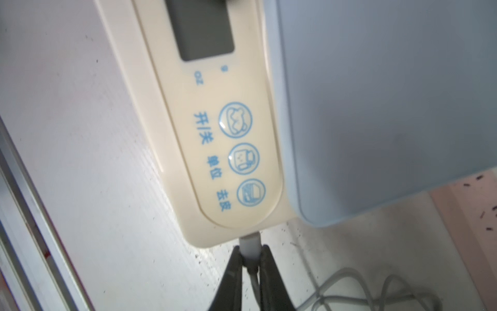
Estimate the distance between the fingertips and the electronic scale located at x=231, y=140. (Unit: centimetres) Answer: 6.4
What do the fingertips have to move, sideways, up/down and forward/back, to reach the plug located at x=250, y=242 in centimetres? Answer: left: 0.0, up: 1.8, back: 0.8
